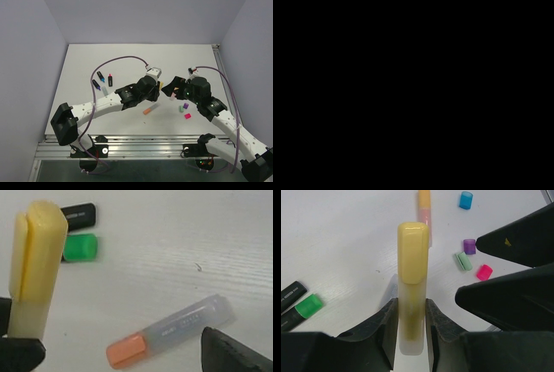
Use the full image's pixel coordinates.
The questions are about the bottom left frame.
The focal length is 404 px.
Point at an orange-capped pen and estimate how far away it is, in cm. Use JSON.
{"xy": [168, 331], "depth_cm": 33.4}
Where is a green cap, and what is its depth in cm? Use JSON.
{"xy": [80, 247], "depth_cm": 39.4}
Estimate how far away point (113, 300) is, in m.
0.382
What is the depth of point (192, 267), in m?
0.336
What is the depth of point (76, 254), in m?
0.400
